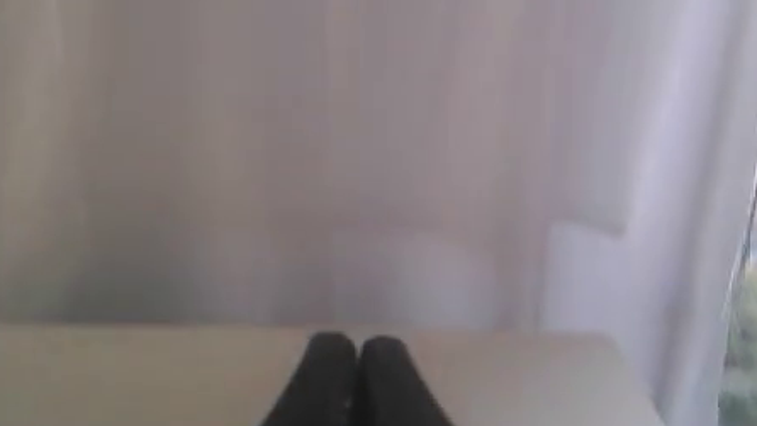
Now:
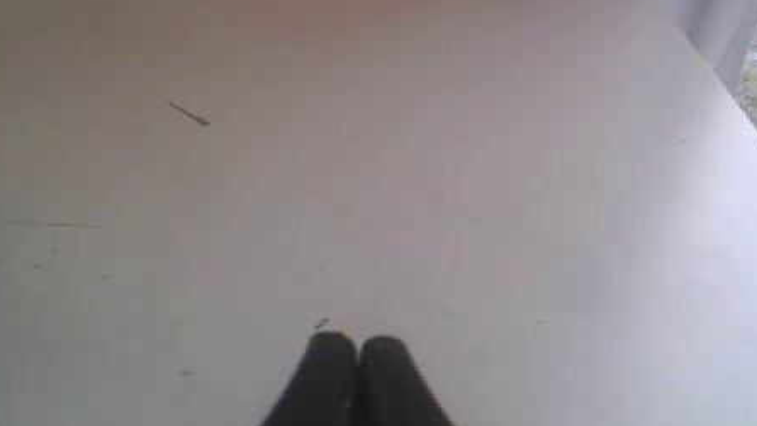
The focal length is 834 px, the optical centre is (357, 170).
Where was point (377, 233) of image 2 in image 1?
out of view
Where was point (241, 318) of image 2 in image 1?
out of view
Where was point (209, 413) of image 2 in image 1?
out of view
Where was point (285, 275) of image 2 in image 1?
out of view
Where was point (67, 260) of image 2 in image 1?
out of view
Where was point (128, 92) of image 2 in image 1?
out of view
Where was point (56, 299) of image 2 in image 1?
out of view
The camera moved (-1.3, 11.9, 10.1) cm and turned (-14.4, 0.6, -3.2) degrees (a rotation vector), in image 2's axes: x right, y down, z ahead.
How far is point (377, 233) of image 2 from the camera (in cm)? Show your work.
Match in image 1: out of view, so can't triangulate
Depth ≈ 43.9 cm
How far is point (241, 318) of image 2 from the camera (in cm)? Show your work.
Match in image 1: out of view, so can't triangulate
Depth ≈ 38.2 cm
